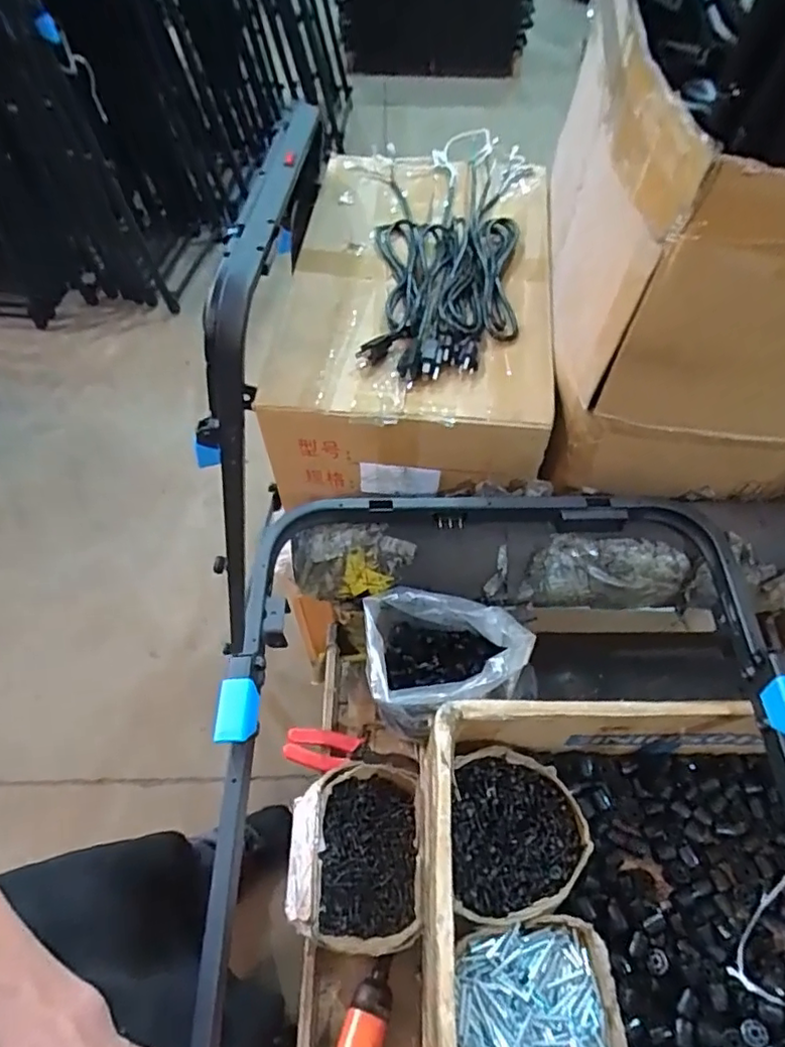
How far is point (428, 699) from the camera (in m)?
0.632
